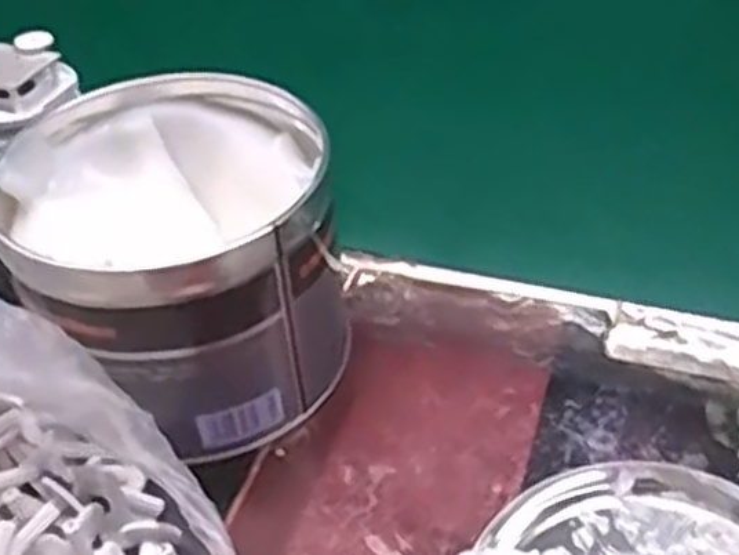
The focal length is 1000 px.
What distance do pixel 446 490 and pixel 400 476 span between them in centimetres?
1.9

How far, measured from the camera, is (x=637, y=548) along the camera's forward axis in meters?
0.358

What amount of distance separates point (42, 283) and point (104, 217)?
3.56 inches

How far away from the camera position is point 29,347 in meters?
0.327

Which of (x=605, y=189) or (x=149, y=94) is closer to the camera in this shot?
(x=149, y=94)

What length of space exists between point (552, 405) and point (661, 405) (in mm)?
45

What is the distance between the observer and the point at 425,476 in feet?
1.272

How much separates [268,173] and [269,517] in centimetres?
14.3

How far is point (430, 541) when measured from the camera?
1.201ft

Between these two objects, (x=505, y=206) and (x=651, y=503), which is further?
(x=505, y=206)

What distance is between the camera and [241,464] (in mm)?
398

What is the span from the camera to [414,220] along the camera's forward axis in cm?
117.0

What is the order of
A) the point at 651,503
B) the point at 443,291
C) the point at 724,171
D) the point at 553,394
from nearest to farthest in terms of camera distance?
the point at 651,503, the point at 553,394, the point at 443,291, the point at 724,171

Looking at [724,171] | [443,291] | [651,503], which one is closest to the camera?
[651,503]

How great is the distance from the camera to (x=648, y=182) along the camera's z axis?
1092 mm

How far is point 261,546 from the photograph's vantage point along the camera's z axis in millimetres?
368

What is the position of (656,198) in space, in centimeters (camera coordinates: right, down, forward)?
(31.6, -8.7, 109.4)

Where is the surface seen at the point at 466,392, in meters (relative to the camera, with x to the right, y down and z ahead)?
(0.041, 0.048, 0.418)

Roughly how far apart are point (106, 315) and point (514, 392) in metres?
0.168

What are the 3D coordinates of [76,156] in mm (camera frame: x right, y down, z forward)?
(-122, -50, 424)

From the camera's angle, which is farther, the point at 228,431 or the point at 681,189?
the point at 681,189

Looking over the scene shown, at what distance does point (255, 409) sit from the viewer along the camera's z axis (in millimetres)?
391

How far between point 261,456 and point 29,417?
89mm
